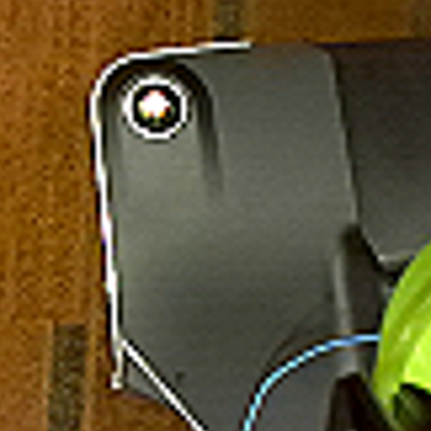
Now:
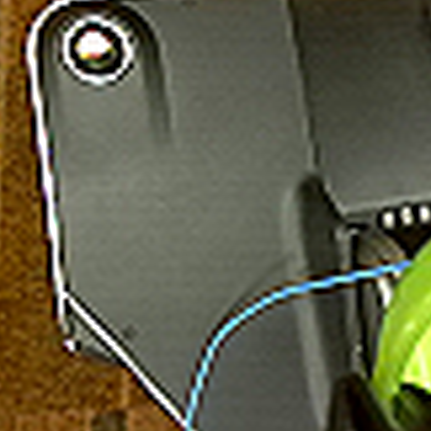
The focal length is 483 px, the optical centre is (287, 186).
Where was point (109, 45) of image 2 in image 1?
[168, 103]
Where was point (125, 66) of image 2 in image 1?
[182, 121]
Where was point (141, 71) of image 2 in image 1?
[196, 125]
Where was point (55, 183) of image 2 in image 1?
[114, 234]
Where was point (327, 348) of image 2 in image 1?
hidden
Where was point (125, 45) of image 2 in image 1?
[182, 102]
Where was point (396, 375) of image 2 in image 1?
on the gripper
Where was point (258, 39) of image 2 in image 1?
[304, 95]
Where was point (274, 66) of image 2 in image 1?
[319, 121]
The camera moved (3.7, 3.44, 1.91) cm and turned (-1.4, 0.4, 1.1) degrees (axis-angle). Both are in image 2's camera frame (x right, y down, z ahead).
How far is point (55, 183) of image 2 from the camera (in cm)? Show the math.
Match in image 1: (114, 234)
Lens distortion: small
With the camera's turn undone = (114, 234) rotated by (1.4, -0.4, -1.1) degrees = (111, 226)
Disparity in x = 111 - 55 = 56 px
Pixels from centre = 111 - 287 = -176 px
Depth = (focal length × move right - pixels from centre × move ahead) / disparity = (483 × 3.7 - (-176) × 1.91) / 56 = (1787.1 - (-336.16)) / 56 = 2123.26 / 56 = 37.9 cm
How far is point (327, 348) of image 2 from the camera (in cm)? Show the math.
Match in image 1: hidden, so can't triangulate
Depth ≈ 37.7 cm
